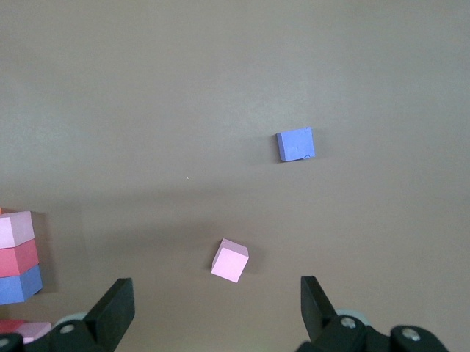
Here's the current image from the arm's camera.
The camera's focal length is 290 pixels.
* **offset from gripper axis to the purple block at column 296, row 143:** right by 13.3 cm, up by 8.0 cm
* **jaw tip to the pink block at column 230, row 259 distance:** 43.7 cm
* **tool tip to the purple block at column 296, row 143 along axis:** 40.9 cm
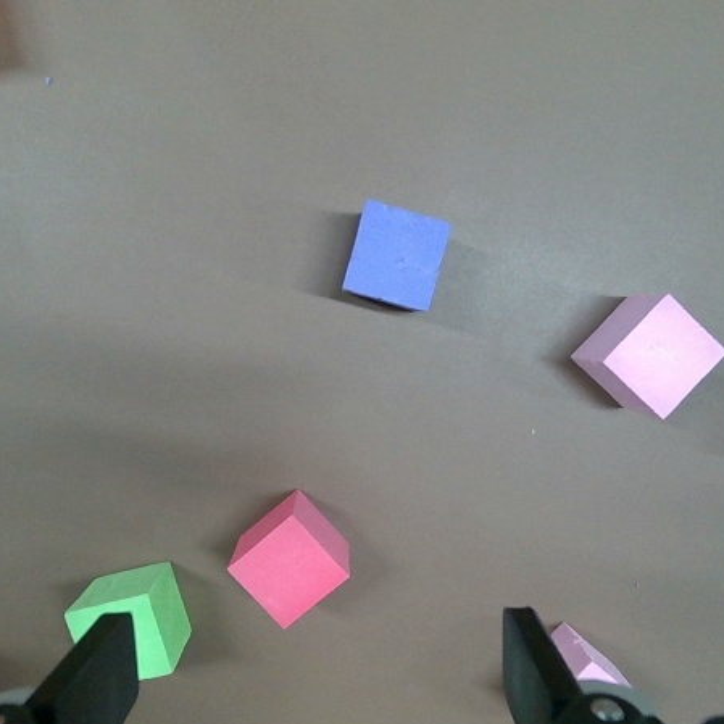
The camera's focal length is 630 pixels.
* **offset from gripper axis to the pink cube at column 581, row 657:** right by 17.3 cm, down by 16.7 cm
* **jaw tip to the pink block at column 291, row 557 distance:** 26.6 cm
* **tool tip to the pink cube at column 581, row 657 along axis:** 26.8 cm
